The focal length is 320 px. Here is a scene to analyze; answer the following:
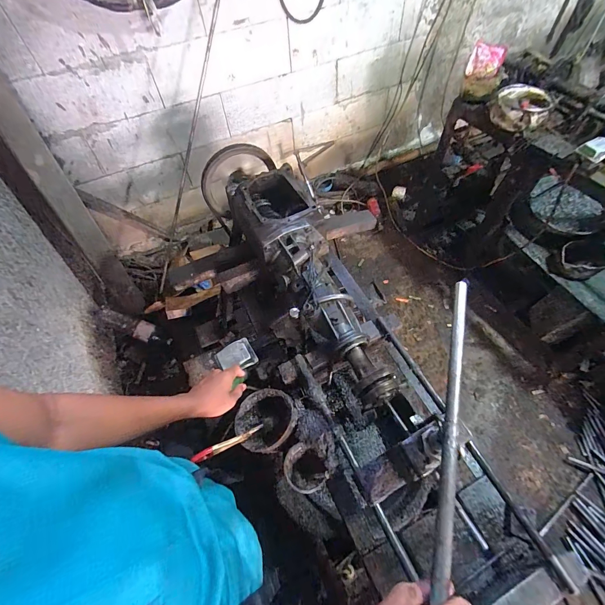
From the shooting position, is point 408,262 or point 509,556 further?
point 408,262

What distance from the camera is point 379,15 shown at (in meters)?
1.449

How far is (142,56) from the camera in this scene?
1.228 metres

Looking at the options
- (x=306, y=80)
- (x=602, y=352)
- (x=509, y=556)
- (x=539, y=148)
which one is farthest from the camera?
(x=306, y=80)

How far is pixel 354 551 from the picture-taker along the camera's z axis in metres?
1.010

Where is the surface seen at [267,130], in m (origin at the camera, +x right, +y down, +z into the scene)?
(-0.181, -0.881, 1.640)

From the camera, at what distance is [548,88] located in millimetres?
1138

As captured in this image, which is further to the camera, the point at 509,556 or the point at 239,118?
the point at 239,118

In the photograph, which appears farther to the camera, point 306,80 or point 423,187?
point 423,187

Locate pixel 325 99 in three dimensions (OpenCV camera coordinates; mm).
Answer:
(117, -1041, 1642)

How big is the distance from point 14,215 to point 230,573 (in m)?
1.356

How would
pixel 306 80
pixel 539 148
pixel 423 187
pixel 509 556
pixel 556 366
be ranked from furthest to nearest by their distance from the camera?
pixel 423 187 → pixel 306 80 → pixel 556 366 → pixel 539 148 → pixel 509 556

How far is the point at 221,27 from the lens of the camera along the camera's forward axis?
1.237 meters

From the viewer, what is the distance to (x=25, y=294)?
1020 millimetres

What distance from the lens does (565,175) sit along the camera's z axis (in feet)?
3.283

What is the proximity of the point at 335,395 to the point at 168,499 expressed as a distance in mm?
481

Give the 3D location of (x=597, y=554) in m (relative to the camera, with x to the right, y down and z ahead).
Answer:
(0.942, 0.805, 1.020)

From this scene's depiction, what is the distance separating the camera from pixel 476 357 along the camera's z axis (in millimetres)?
1408

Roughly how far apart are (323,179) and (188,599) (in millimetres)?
1985

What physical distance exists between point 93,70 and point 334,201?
122.9cm

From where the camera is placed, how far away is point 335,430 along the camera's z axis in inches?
23.68

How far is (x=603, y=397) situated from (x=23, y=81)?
2.488 meters

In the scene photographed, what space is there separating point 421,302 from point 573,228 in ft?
2.087
